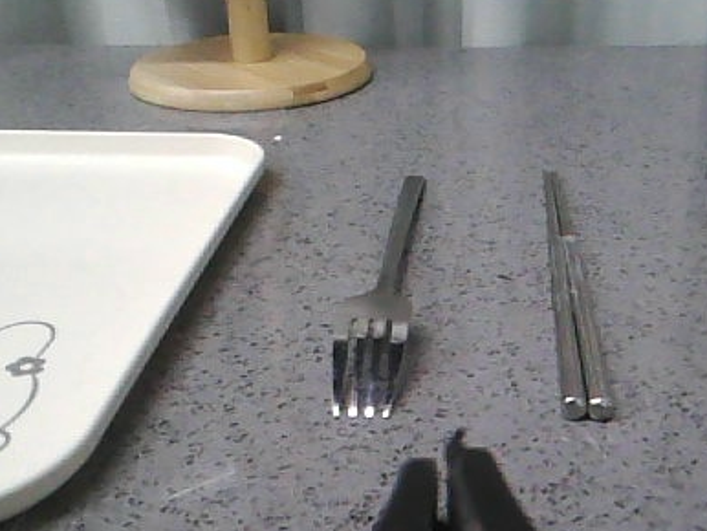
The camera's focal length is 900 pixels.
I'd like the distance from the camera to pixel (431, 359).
0.288 m
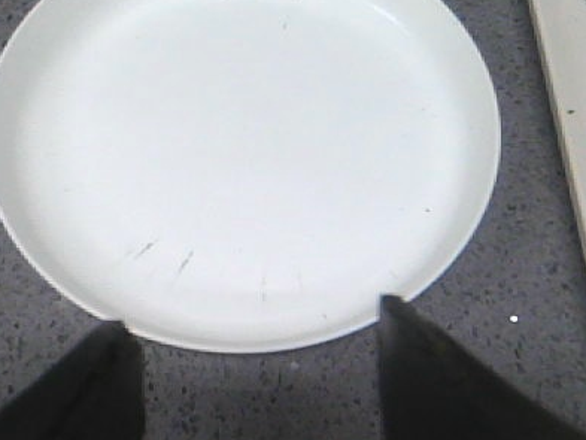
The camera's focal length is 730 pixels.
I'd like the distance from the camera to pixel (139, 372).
0.119 m
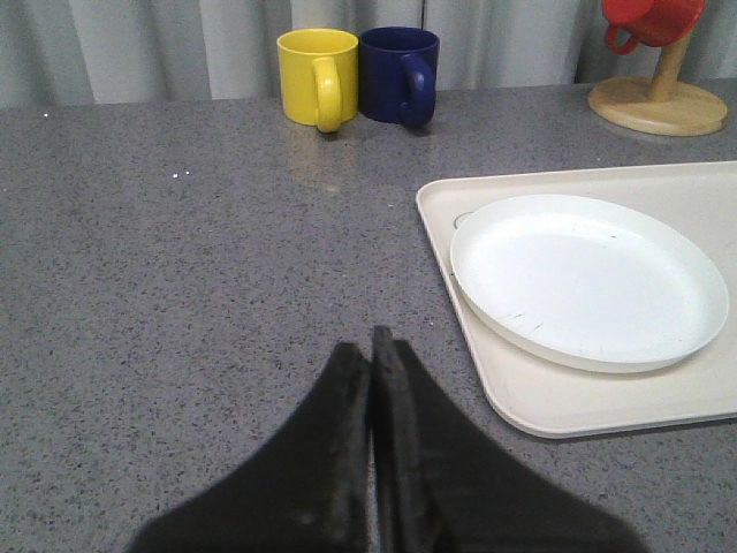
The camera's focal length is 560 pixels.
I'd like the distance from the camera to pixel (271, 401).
0.328 m
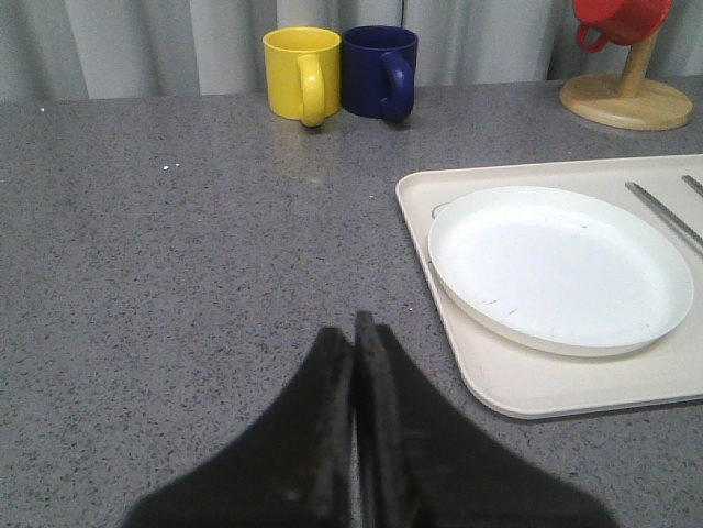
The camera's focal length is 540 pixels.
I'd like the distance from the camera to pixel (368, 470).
0.095 m
